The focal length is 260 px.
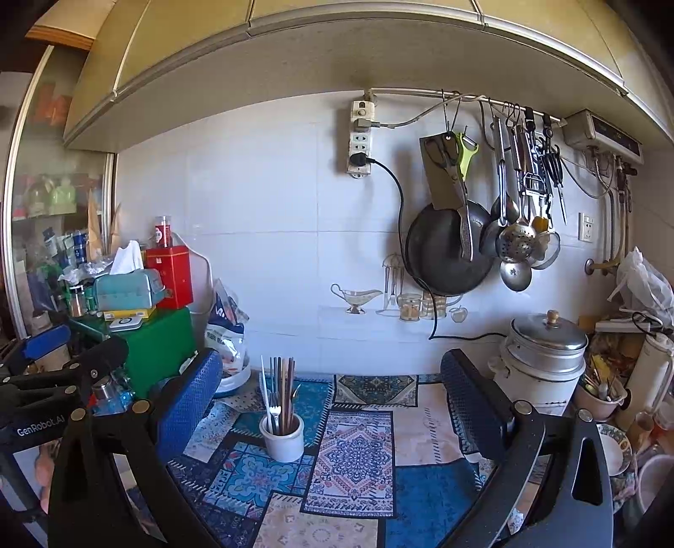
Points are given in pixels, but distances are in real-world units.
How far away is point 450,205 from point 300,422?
559 mm

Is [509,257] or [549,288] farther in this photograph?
[549,288]

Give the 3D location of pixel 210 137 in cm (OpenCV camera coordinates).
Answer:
(-36.3, -43.2, 65.2)

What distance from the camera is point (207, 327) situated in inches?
26.10

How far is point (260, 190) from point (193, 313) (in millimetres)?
458

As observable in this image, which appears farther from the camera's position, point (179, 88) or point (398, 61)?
point (179, 88)

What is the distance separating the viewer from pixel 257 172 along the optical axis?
651 mm

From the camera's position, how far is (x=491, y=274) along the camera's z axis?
23.33 inches

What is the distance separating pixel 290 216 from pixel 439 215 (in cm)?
37.2

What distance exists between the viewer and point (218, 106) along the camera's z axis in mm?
582

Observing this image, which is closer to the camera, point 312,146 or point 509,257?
point 509,257

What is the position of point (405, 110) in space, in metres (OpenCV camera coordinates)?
(0.192, -0.426, 0.540)

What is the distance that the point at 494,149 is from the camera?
460mm

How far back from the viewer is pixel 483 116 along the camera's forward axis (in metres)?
0.489

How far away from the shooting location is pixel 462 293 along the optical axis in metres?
0.578

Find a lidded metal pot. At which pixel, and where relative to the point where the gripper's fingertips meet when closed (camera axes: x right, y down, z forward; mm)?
[543,358], offset (453, 133, 264)

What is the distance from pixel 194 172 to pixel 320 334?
628mm

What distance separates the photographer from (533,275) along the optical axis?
0.566m
